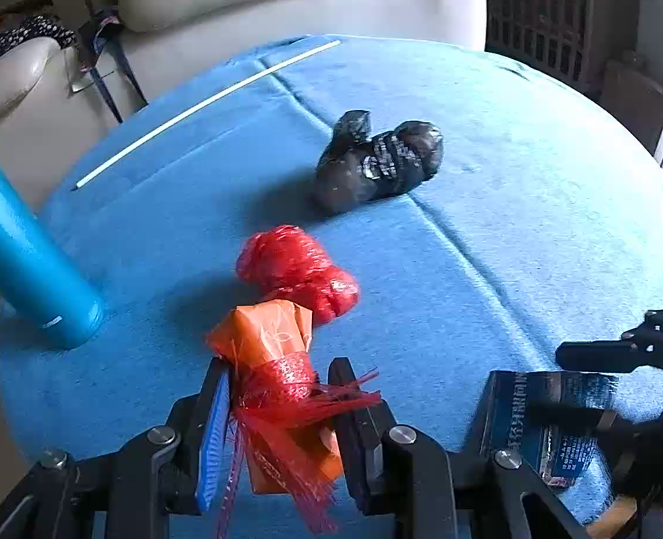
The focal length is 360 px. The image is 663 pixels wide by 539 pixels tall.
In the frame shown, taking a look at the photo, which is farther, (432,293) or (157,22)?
(157,22)

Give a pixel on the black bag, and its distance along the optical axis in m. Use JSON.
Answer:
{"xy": [380, 161], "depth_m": 0.276}

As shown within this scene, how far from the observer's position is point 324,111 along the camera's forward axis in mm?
426

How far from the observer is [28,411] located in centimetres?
19.4

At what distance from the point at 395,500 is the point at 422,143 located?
269 millimetres

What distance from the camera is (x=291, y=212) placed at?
0.31 m

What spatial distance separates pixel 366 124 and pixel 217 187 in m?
0.16

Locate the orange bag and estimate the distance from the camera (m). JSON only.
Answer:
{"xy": [277, 343], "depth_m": 0.110}

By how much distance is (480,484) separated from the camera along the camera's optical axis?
6.7 cm

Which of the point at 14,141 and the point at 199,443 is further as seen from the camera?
the point at 14,141

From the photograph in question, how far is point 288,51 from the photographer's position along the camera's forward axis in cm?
61.6

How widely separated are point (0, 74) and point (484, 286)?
90.8 cm

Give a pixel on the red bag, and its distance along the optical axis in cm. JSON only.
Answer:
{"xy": [298, 273], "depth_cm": 21.6}

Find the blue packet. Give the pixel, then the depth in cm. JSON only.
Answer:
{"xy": [546, 425], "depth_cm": 15.4}

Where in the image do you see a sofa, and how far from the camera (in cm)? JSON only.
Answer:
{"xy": [277, 9], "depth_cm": 59.6}

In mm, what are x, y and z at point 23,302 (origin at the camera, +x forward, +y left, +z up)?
(191, 224, -24)

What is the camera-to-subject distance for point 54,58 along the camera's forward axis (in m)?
0.50

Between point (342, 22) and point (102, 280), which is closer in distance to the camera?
point (102, 280)

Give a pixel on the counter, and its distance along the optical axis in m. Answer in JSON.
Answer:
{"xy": [511, 255], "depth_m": 0.255}

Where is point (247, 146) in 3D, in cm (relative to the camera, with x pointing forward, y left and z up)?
(39.3, 9.4, 14.5)

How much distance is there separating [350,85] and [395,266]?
1.122ft

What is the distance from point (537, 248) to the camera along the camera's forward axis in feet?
0.84

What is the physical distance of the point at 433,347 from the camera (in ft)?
0.71
